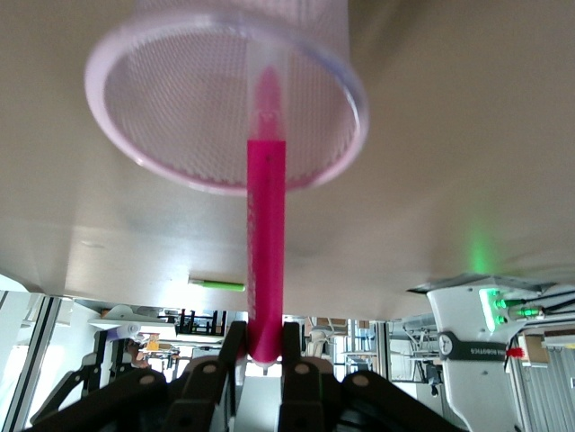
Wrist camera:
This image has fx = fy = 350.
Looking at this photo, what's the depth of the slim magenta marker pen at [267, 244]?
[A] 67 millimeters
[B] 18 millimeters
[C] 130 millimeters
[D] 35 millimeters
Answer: C
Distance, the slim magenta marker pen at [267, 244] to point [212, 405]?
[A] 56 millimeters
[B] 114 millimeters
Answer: A
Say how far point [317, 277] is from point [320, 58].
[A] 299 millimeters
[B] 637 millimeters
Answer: B
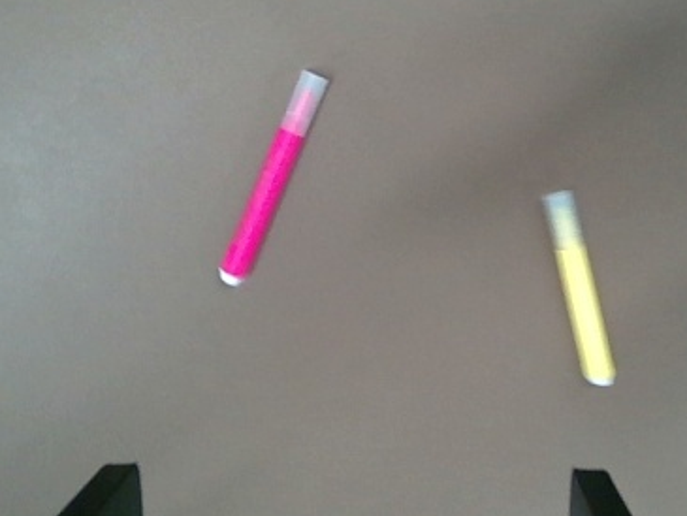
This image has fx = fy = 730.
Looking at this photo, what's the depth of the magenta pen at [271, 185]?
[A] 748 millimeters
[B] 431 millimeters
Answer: B
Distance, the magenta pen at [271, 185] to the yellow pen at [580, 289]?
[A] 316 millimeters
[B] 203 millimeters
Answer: B
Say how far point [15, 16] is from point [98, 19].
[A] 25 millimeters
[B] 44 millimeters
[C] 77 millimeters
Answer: B
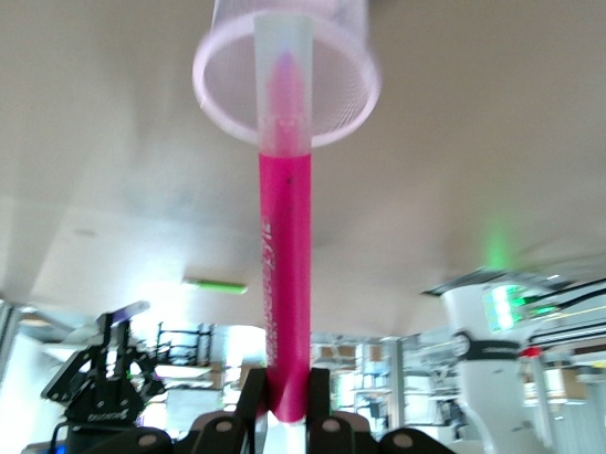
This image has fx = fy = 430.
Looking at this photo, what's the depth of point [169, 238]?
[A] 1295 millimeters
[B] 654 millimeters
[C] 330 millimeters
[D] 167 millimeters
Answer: B
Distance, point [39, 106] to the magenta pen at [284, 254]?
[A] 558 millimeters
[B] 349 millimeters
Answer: B
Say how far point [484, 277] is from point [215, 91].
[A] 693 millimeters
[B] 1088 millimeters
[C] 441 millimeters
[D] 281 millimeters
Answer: A
